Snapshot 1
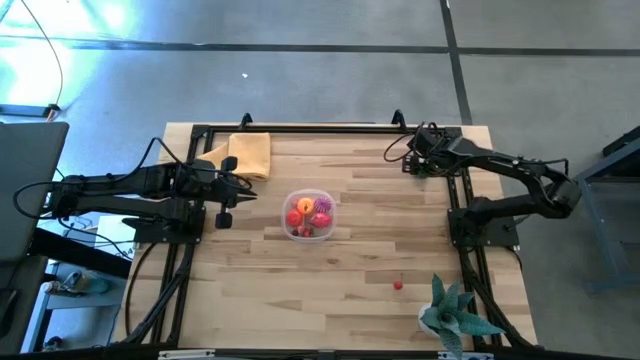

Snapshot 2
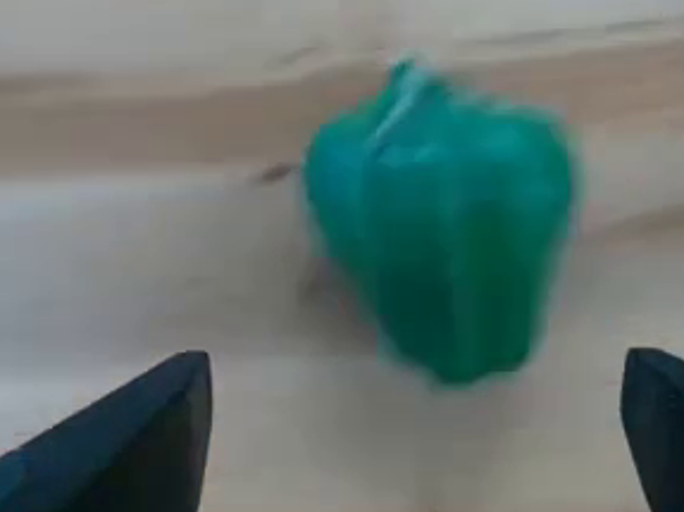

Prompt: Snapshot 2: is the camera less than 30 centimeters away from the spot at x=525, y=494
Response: Yep

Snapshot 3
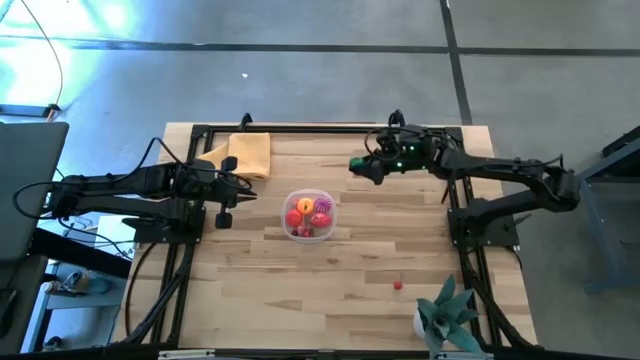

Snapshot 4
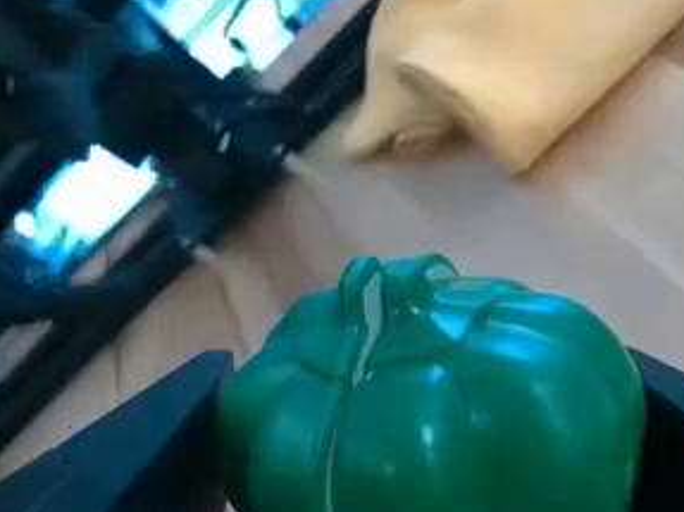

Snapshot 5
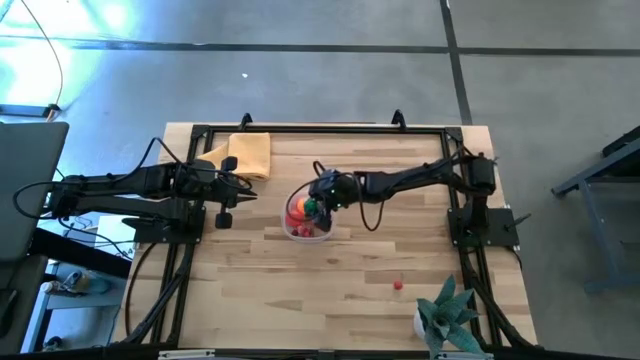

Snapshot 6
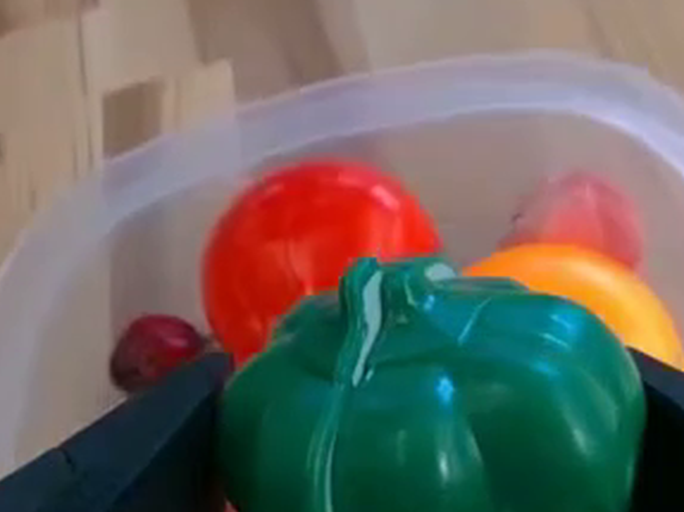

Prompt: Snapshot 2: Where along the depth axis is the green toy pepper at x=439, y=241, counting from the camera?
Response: Roughly 13.5 centimeters

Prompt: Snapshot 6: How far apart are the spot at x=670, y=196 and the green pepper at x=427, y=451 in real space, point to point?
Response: Roughly 14.4 centimeters

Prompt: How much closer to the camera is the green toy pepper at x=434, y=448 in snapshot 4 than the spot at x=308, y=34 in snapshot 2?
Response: 9.3 centimeters

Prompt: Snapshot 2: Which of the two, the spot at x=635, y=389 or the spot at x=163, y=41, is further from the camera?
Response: The spot at x=163, y=41

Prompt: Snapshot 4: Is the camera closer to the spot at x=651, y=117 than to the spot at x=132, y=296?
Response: Yep

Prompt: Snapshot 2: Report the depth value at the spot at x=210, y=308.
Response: Roughly 17.2 centimeters

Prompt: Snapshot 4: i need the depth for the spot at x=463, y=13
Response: Roughly 51.3 centimeters

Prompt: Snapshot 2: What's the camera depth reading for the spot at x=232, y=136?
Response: Roughly 17.1 centimeters

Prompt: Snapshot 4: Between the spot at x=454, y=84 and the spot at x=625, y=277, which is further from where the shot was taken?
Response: The spot at x=454, y=84

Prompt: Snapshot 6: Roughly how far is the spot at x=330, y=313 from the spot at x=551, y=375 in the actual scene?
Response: Roughly 2.6 centimeters

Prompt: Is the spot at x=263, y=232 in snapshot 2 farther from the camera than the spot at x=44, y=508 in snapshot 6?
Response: Yep

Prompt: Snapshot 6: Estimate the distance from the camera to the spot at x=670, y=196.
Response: Roughly 19.4 centimeters

